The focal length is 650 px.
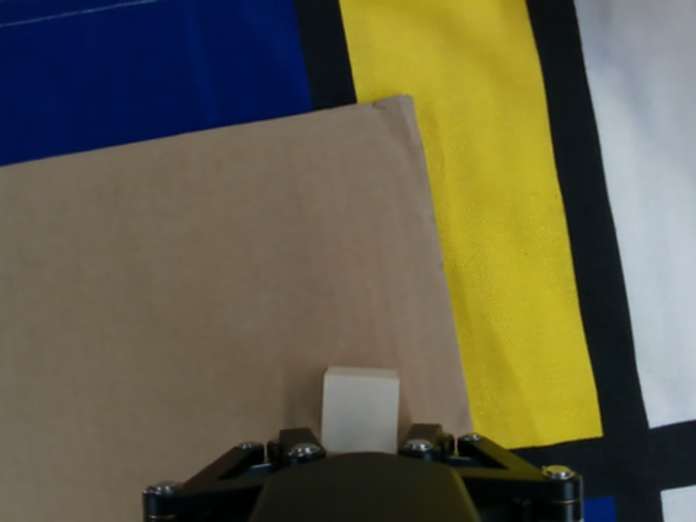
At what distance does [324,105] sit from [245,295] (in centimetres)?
9.3

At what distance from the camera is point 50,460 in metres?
0.294

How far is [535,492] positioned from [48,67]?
0.279 m

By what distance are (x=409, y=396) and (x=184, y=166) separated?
14.4 centimetres

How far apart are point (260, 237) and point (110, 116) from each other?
0.088 m

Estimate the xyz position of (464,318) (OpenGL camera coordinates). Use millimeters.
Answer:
(53, -26, -292)

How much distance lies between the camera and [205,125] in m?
0.301

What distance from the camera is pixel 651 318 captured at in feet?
0.949

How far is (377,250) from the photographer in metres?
0.292

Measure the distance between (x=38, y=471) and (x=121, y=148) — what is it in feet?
0.487

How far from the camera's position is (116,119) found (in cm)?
30.3

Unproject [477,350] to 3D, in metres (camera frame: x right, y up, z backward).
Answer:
(0.058, -0.040, -0.292)

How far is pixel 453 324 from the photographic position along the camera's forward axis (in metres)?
0.290

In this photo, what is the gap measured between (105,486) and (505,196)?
22.0 cm

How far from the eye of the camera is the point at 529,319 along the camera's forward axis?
0.292 meters

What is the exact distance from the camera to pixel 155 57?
30.3cm

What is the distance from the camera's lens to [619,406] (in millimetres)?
289

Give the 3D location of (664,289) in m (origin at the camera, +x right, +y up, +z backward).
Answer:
(0.141, -0.013, -0.289)
